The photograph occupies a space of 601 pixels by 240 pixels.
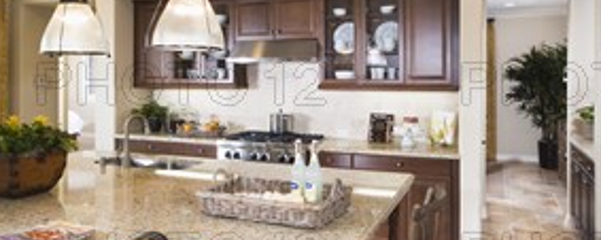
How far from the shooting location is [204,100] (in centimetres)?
570

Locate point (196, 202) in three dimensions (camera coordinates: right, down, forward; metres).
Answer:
(-0.44, 0.34, 2.43)

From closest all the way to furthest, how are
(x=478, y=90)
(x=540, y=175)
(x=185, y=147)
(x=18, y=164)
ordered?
(x=18, y=164) < (x=478, y=90) < (x=185, y=147) < (x=540, y=175)

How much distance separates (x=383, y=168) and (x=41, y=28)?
385 cm

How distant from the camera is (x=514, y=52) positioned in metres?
9.83

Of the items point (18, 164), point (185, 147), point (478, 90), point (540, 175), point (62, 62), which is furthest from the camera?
point (540, 175)

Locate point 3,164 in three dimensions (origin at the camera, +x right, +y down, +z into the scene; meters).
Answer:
(-1.22, 0.18, 2.33)

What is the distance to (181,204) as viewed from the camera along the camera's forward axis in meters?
2.39

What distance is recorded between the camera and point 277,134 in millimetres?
5186

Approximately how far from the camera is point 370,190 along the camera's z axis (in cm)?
269

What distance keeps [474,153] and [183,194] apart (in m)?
2.36

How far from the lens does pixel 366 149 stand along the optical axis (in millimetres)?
4555

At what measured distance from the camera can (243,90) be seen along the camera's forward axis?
18.1ft

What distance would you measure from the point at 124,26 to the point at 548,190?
17.6 feet

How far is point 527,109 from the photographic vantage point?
9.46 m

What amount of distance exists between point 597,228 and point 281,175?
7.33ft

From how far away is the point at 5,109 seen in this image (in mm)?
5590

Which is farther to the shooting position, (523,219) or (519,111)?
(519,111)

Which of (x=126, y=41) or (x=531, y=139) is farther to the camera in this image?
(x=531, y=139)

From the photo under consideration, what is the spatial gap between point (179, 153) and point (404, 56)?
2040mm

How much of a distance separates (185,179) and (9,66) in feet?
12.0

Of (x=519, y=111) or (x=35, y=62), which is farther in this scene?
(x=519, y=111)

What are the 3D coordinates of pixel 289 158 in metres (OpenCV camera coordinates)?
(-0.10, 0.30, 4.64)
